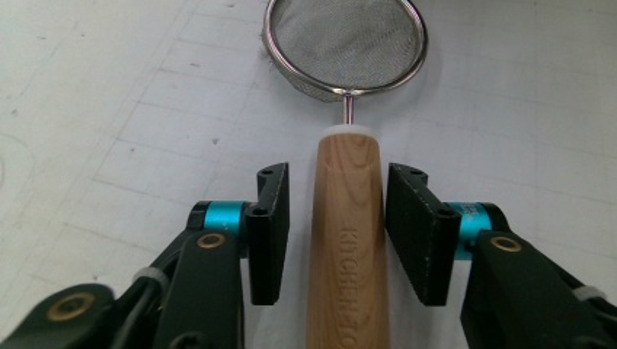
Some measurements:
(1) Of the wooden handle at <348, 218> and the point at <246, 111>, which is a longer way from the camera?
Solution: The point at <246, 111>
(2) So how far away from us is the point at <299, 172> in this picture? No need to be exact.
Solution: 12 cm
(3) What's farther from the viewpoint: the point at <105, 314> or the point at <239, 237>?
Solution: The point at <239, 237>
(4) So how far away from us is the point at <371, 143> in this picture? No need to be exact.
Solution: 10 cm
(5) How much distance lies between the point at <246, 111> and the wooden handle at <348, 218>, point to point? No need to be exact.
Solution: 8 cm
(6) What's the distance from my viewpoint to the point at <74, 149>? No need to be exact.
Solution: 13 cm
